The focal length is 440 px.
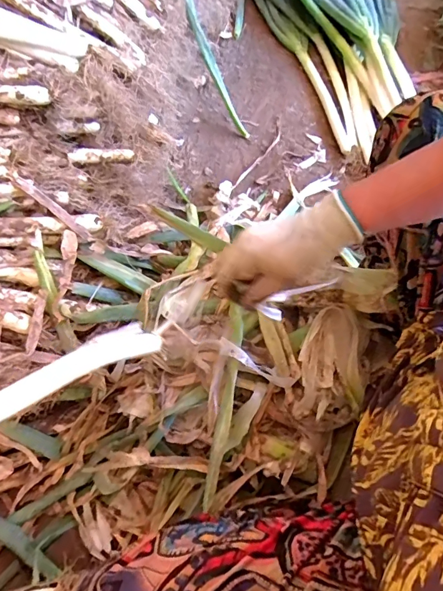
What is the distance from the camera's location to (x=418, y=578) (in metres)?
0.249

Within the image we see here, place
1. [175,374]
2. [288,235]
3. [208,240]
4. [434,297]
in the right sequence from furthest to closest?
[208,240]
[175,374]
[434,297]
[288,235]

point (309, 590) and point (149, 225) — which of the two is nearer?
point (309, 590)

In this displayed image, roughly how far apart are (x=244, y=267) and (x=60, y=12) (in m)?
0.664

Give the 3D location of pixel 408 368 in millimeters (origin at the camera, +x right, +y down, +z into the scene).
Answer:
(205, 80, 478)

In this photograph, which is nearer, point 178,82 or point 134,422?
point 134,422

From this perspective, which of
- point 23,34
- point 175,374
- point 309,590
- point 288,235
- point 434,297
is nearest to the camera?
point 309,590

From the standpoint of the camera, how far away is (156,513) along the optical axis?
0.647m

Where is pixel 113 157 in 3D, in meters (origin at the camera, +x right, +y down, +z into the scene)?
(-0.169, -0.215, 0.682)

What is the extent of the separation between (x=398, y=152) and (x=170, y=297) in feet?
1.166

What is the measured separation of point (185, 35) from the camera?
0.953 metres

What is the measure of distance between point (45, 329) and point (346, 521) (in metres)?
0.468

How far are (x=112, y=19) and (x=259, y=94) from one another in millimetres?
423

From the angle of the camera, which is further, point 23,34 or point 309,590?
point 23,34

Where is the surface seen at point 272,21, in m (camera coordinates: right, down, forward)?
(0.143, -0.768, 1.225)

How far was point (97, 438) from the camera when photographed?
2.288 ft

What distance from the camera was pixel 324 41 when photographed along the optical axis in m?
1.140

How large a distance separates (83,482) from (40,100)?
1.928 feet

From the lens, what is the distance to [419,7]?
4.028 ft

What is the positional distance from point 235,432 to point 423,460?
33.0cm

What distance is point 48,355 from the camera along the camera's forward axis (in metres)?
0.648

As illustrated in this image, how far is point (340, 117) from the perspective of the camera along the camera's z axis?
106.1cm

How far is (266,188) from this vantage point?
973mm
